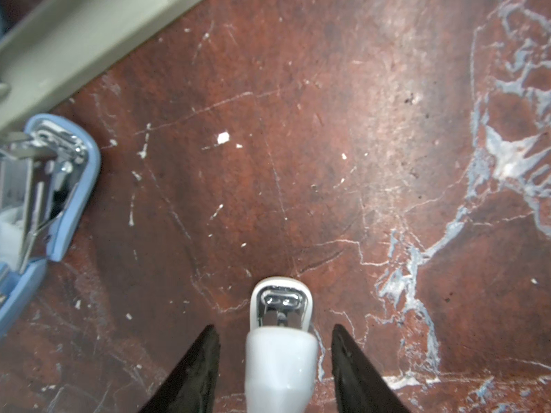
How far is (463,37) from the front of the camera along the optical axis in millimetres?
80

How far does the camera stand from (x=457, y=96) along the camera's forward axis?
0.280 feet

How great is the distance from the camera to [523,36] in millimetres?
80

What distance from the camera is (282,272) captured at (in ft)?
0.355

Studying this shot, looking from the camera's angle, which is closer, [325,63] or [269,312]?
[325,63]

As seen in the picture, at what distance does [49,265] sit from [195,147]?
9.2 cm

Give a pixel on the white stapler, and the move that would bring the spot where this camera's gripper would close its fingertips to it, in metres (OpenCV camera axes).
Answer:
[280, 360], offset (0.002, -0.003, -0.018)

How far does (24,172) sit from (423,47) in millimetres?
144

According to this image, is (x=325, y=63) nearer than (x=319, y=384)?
Yes

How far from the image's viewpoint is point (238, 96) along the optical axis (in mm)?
88

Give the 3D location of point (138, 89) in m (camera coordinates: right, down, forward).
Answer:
(-0.052, -0.042, 0.088)

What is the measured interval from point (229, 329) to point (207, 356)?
4.2cm

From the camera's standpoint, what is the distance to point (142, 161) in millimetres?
96

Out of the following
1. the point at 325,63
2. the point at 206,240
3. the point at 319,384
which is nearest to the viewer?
the point at 325,63

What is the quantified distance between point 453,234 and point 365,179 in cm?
4.6

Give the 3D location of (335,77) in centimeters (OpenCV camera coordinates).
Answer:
(2.2, -4.4, 8.5)

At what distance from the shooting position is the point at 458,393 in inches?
4.90

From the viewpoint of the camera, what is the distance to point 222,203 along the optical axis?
10.0cm
